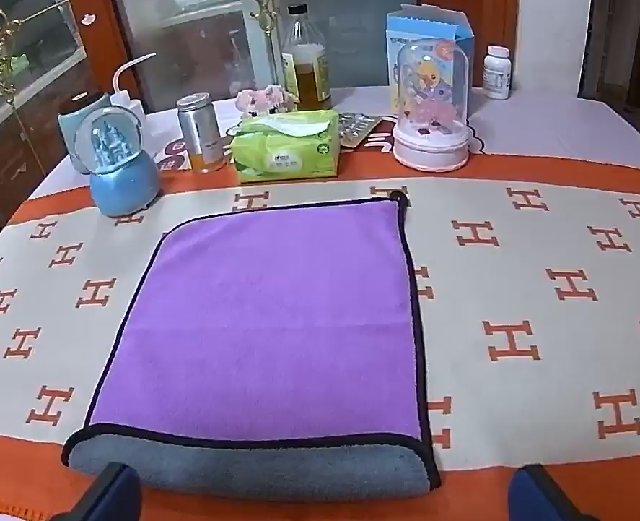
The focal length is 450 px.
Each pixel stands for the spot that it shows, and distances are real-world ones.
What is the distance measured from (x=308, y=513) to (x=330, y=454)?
46mm

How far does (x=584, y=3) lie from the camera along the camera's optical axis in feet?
2.204

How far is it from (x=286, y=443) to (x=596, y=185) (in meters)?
0.542

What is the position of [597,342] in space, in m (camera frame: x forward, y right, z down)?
(0.349, 0.260, 0.067)

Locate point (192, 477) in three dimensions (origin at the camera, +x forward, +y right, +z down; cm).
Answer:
(28.7, -9.6, 15.6)

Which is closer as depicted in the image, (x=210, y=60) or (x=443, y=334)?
(x=443, y=334)

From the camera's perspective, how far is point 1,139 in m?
1.145

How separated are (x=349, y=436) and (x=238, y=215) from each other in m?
0.318

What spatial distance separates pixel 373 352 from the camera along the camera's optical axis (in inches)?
14.38

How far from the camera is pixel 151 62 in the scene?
866 millimetres

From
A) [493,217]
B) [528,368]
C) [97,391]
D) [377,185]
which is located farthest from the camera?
[377,185]

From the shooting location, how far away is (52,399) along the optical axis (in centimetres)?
36.6

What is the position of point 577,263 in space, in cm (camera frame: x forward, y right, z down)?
(42.8, 28.2, -0.7)

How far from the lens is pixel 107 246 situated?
21.16 inches

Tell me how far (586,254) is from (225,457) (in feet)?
1.402

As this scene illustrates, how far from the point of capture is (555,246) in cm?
45.0

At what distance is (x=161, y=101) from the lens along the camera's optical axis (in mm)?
930

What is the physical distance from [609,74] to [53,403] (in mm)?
3809

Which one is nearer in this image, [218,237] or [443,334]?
[443,334]

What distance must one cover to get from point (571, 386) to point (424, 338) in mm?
138

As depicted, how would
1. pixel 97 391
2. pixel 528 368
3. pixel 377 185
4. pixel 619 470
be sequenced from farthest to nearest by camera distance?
pixel 377 185, pixel 97 391, pixel 528 368, pixel 619 470

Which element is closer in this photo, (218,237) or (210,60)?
(218,237)

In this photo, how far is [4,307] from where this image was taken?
0.482 m
